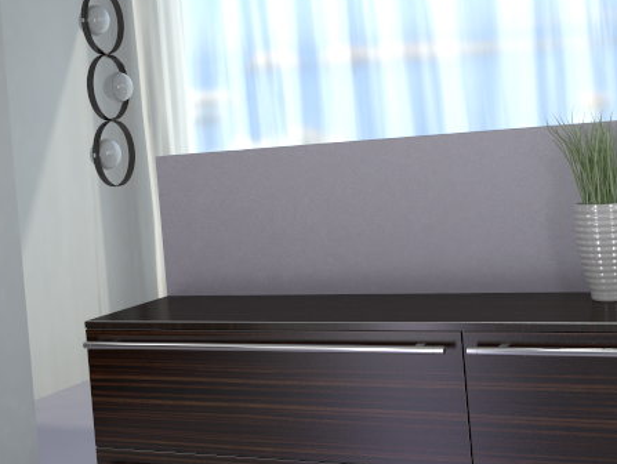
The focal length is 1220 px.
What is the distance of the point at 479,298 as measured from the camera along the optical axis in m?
3.39

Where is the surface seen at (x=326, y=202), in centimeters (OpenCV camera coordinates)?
(5, -9, 365)

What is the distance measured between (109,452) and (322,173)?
1.02 metres

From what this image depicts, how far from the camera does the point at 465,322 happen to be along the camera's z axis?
3.03m

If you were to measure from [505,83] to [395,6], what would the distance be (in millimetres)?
710

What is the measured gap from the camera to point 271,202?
3.73m

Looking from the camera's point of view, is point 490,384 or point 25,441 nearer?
point 490,384

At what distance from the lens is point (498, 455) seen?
3.04 meters

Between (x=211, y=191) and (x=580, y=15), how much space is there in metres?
3.04

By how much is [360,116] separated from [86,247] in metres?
1.78

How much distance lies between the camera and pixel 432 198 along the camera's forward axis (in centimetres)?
352

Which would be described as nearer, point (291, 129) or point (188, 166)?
point (188, 166)

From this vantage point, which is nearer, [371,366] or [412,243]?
[371,366]

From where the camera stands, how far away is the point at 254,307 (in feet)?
11.6

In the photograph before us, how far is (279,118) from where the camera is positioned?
273 inches

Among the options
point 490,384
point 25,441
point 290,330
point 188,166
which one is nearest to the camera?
point 490,384

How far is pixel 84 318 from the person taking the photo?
706 centimetres

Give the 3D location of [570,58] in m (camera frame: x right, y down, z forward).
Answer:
(1.30, -0.87, 6.28)

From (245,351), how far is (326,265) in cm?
50

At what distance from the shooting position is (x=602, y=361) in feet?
9.55

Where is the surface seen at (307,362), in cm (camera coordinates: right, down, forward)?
(-1, 33, 321)

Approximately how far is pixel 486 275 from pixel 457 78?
3.12 meters

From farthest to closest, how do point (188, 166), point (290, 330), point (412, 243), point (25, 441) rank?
point (25, 441) → point (188, 166) → point (412, 243) → point (290, 330)
